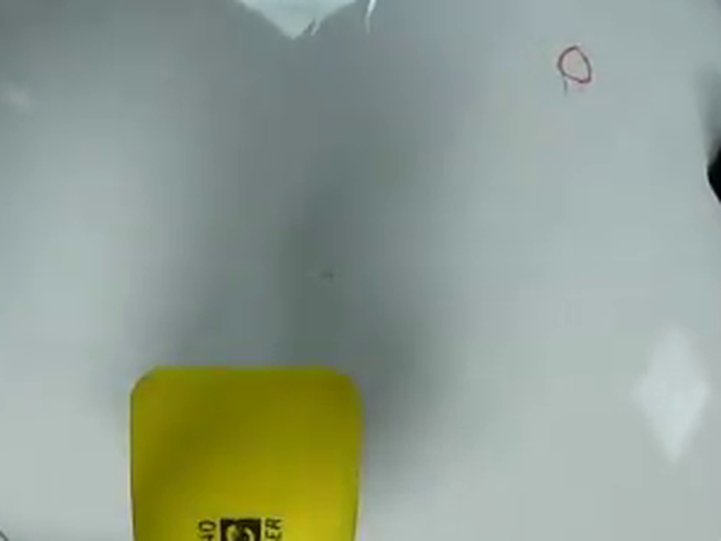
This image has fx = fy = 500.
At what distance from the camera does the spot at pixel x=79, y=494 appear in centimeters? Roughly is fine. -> 14cm
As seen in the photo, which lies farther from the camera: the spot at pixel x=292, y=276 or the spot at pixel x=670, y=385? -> the spot at pixel x=670, y=385
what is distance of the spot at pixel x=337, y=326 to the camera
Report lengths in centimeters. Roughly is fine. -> 18cm
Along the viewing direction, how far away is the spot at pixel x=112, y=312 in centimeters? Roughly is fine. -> 16cm
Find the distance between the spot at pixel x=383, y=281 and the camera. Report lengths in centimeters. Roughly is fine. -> 19cm
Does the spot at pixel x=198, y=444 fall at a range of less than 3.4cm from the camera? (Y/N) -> N
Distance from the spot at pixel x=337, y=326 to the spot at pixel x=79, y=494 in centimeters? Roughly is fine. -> 11cm
